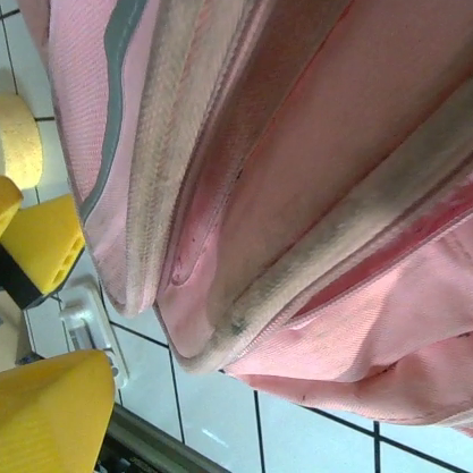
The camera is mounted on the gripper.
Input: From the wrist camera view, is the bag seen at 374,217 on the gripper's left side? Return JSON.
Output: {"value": false}
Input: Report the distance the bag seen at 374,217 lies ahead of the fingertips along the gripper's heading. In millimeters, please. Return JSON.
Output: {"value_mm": 25}
